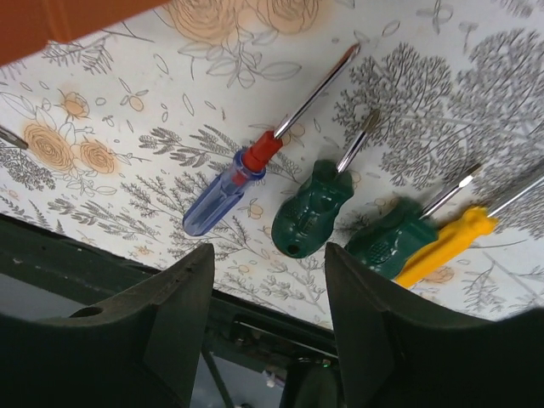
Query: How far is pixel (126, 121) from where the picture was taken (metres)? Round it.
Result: Around 0.21 m
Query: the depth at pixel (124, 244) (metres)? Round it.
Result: Around 0.30 m
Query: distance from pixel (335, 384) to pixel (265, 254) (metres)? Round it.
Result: Around 0.15 m
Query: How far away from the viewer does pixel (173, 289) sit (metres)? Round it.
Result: Around 0.09 m
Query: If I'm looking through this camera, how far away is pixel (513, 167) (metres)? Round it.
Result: Around 0.16 m
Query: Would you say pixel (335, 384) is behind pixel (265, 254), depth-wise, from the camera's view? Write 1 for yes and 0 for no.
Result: 1
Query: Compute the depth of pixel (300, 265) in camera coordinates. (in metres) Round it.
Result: Around 0.25 m
